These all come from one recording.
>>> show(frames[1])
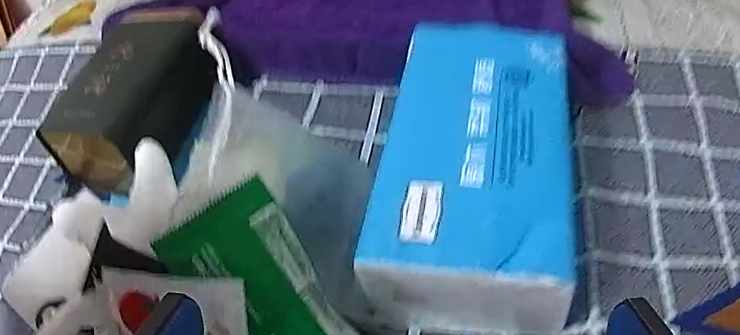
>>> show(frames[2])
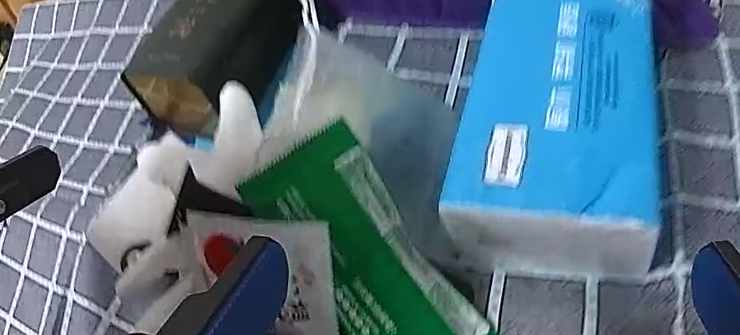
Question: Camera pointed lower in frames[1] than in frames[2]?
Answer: No

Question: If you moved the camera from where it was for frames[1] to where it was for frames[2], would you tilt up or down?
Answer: Down

